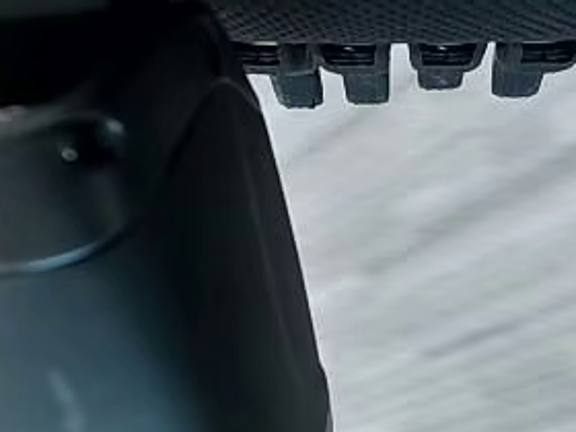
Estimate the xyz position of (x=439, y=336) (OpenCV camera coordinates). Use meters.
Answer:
(0.172, 0.139, 0.692)

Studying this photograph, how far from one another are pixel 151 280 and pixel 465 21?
5.5 cm

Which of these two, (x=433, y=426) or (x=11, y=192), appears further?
(x=433, y=426)

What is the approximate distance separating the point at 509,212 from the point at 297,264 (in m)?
0.603

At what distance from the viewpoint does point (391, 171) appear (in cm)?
75.2

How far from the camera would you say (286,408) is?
0.070 m

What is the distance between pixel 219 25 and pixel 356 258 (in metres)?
0.728

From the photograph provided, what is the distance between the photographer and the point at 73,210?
52 millimetres

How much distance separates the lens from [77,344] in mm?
56

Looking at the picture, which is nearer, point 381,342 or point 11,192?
point 11,192

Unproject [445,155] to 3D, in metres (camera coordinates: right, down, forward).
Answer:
(0.181, -0.071, 0.698)

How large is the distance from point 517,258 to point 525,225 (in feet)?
0.120

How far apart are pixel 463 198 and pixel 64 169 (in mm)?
662

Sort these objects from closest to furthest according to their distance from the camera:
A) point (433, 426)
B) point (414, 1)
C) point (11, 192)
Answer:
point (11, 192) < point (414, 1) < point (433, 426)

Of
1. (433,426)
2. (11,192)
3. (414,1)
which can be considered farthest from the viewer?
(433,426)

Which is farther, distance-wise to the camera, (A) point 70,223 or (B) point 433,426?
(B) point 433,426

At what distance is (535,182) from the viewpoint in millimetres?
615

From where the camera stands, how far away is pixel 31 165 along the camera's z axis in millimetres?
50

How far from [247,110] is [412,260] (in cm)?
67.5

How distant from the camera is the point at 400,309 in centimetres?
73.3

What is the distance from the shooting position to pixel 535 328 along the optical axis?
607 millimetres

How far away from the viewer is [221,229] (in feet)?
0.199

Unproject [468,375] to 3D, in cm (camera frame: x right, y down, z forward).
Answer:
(19.9, 17.9, 66.2)
